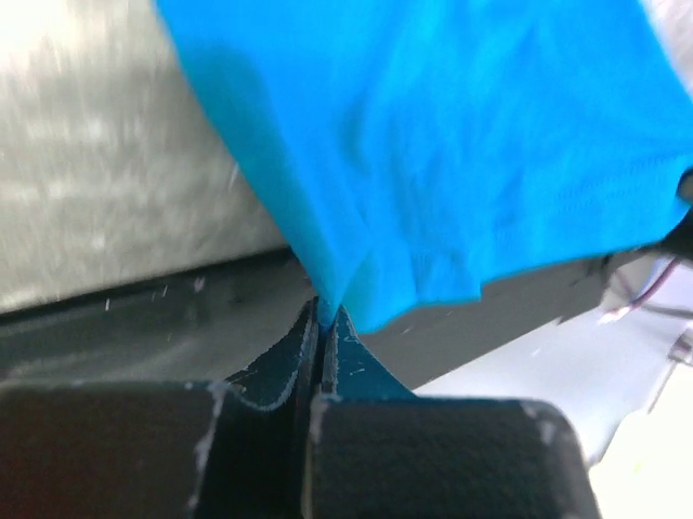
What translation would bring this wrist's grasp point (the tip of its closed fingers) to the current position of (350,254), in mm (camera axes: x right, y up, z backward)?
(8, 21, -21)

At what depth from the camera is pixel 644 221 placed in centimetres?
18.6

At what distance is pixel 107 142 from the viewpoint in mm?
133

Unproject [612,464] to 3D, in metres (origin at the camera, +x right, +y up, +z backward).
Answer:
(0.407, -0.308, -0.638)

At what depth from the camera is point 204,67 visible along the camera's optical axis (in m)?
0.137

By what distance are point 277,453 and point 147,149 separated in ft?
0.397

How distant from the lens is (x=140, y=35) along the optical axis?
4.93 inches

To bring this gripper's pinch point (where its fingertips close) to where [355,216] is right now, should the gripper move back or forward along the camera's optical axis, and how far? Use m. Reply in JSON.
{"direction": "forward", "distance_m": 0.024}

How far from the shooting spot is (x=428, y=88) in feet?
0.597

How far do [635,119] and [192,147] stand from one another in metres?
0.193

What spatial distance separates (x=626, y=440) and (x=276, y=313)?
2.272 feet

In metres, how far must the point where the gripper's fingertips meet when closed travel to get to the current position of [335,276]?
0.016

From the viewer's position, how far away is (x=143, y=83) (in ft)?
0.430

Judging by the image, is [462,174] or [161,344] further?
[462,174]

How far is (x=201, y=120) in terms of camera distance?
0.145 m

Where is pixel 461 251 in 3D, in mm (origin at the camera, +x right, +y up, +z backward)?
(54, 5, -197)

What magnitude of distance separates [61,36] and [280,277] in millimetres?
111

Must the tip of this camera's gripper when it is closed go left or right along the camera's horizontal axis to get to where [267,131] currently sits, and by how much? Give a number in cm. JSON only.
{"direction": "left", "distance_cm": 2.2}

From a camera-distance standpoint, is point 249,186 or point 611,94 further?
point 611,94

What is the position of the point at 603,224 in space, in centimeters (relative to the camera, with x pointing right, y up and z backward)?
(11.7, 1.7, -19.1)

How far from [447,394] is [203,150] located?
248 millimetres

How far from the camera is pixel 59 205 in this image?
13.3 centimetres

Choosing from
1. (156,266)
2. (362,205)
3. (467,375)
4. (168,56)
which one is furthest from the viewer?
(467,375)

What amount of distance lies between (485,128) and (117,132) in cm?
15.3

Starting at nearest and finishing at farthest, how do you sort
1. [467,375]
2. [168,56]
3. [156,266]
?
[168,56]
[156,266]
[467,375]

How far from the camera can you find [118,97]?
0.423ft

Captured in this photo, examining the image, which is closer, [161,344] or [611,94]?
[161,344]
